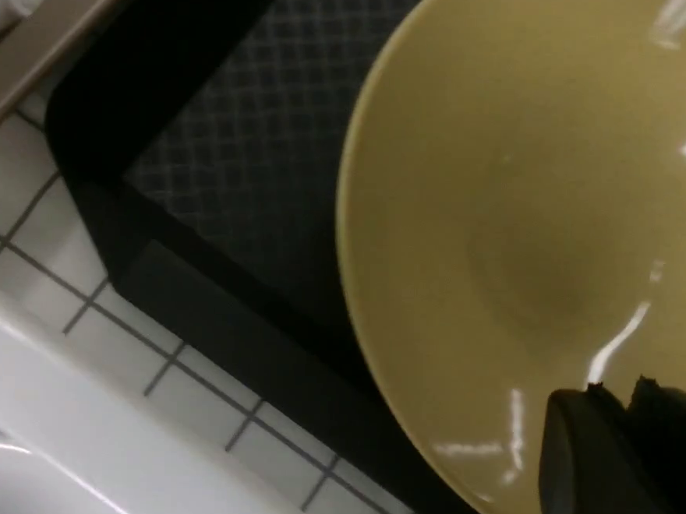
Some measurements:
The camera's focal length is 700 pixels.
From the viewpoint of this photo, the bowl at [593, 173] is 28.2 cm away.
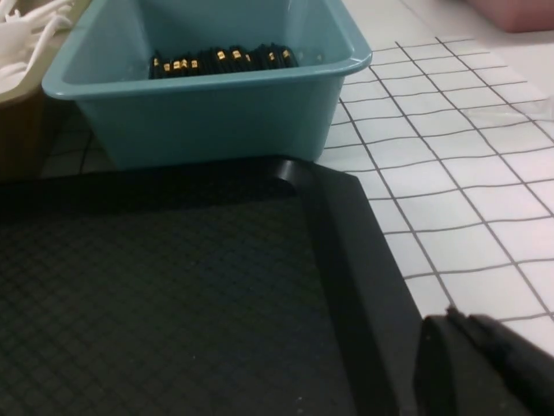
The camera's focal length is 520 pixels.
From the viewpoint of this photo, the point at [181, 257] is 30.5 cm away.
